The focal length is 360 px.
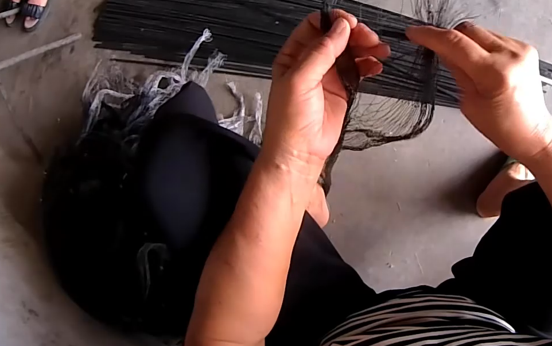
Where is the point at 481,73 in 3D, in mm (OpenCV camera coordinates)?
(137, -64, 202)

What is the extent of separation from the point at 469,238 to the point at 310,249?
0.465m

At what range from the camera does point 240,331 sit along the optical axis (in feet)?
1.012

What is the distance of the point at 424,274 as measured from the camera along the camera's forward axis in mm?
705

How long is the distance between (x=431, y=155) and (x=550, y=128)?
19.78 inches

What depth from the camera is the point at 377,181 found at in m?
0.712

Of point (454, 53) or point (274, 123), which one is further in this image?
point (274, 123)

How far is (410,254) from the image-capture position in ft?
2.332

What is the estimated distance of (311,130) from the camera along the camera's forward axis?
27.0 cm

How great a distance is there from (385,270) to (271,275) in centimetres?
47.5

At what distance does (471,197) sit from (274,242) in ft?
1.879

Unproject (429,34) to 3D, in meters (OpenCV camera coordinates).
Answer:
(0.109, -0.099, 0.224)

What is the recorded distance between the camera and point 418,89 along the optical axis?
26.9cm

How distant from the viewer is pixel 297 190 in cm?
29.4

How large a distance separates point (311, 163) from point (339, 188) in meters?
0.465

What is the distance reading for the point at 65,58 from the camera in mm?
867

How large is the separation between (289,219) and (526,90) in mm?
219

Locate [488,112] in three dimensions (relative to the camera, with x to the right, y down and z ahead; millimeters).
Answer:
(151, -40, 217)

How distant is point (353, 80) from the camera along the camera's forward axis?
297 millimetres
